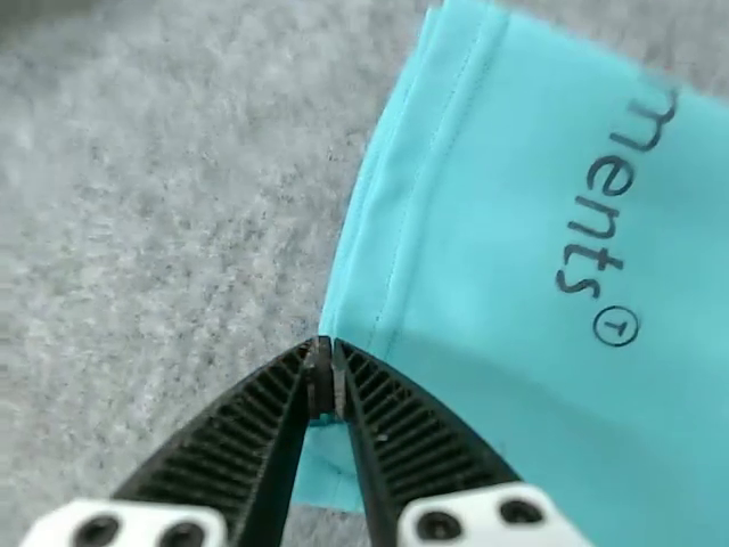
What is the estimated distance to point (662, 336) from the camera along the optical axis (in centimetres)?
14.0

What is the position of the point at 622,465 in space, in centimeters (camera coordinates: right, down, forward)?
(7.2, 5.3, 13.8)

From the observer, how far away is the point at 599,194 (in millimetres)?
141

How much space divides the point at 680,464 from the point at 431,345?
0.074 m

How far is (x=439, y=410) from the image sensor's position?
0.098 m

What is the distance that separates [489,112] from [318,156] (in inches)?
1.97

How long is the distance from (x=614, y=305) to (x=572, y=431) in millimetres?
35

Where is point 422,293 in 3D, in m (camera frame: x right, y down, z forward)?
(0.019, 0.007, 0.138)

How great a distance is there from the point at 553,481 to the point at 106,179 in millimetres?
151

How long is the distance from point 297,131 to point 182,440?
3.80 inches

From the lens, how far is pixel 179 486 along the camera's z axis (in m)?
0.082

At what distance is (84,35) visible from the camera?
0.158 metres

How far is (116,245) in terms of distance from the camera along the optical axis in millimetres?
153

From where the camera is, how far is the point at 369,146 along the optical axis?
0.149 metres

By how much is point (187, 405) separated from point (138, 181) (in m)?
0.067

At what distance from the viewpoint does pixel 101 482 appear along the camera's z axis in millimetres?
147

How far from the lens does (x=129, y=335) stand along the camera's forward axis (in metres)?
0.151

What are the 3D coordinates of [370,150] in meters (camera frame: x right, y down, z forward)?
(0.006, -0.033, 0.147)
